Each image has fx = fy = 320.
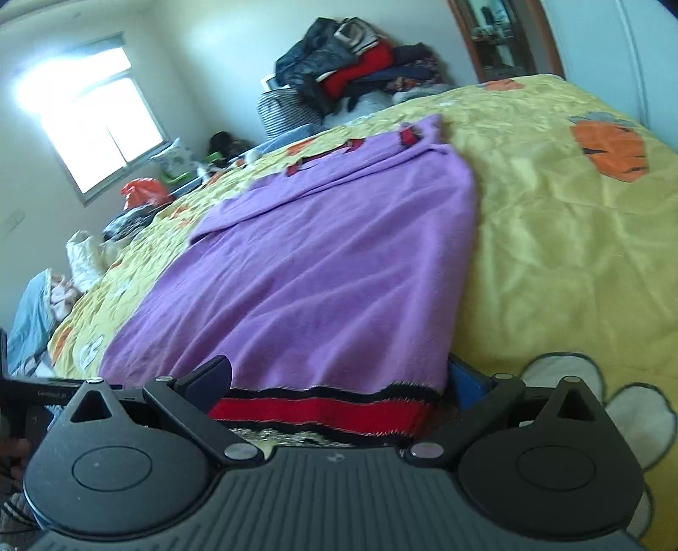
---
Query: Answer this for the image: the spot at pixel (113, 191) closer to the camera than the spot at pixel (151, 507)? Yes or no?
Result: No
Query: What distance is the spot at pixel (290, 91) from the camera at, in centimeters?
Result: The spot at pixel (290, 91) sits about 188.6 cm away.
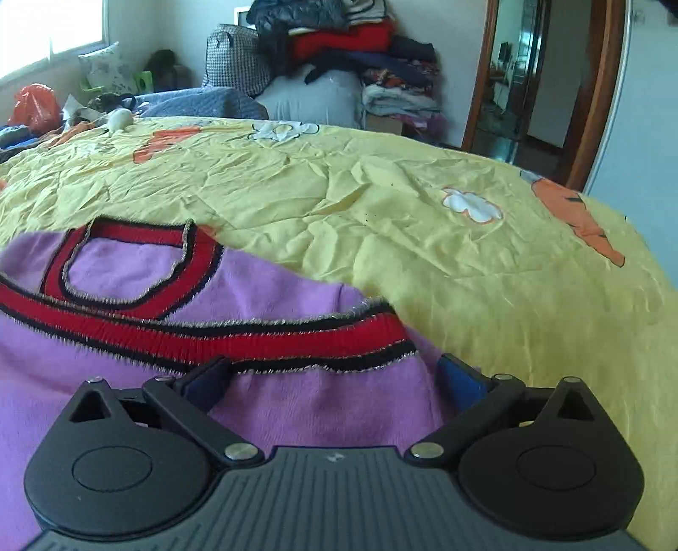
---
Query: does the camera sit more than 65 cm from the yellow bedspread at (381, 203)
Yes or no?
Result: No
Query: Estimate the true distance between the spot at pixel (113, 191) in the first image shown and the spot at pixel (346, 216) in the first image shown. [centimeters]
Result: That's roughly 262.5 cm.
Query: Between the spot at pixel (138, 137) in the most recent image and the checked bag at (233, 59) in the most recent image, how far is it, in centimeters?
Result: I'd say 131.7 cm.
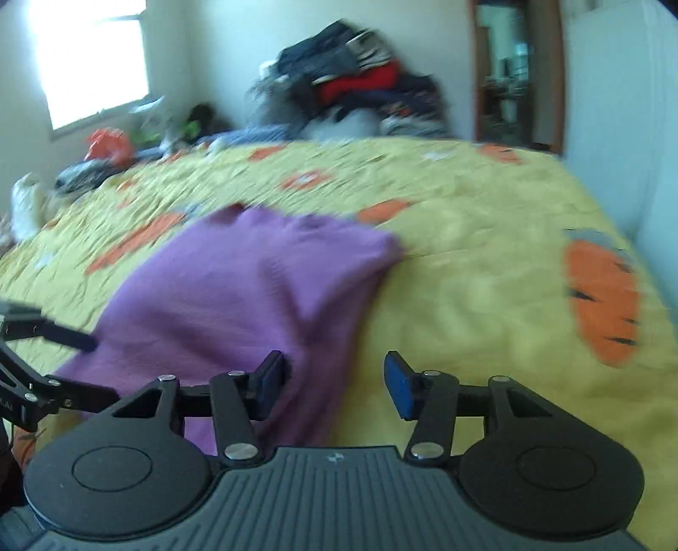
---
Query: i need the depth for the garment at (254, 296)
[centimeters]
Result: I'd estimate 19.9 cm.
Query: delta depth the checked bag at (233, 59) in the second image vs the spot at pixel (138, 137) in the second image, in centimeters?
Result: Roughly 88.7 cm.
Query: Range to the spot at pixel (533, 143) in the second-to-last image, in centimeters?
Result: Around 294.6 cm.
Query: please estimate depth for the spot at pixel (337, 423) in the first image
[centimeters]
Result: Somewhere near 13.9 cm.
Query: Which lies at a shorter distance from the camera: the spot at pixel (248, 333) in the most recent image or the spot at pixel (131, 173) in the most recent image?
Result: It's the spot at pixel (248, 333) in the most recent image.
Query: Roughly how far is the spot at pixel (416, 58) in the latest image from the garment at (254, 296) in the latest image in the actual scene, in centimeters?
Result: Roughly 249.6 cm in a straight line.
